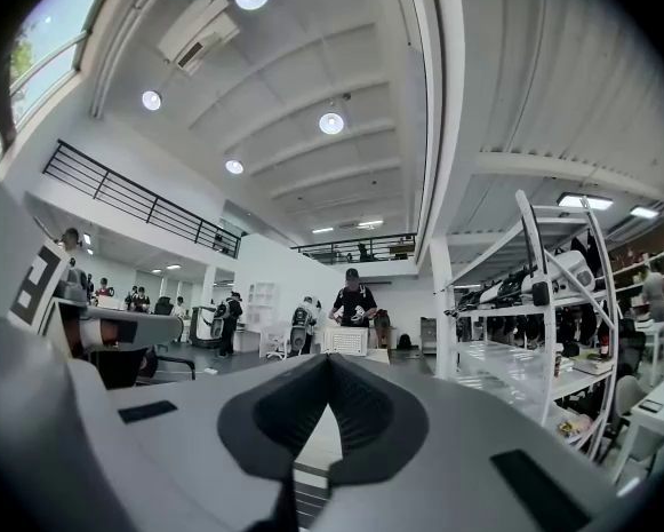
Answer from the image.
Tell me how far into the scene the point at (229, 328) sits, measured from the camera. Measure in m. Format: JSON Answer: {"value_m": 3.408}
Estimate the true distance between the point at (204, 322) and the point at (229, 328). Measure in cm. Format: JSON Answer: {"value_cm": 72.8}
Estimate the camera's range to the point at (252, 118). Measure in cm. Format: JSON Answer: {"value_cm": 332.7}
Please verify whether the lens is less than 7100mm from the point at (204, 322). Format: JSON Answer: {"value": true}
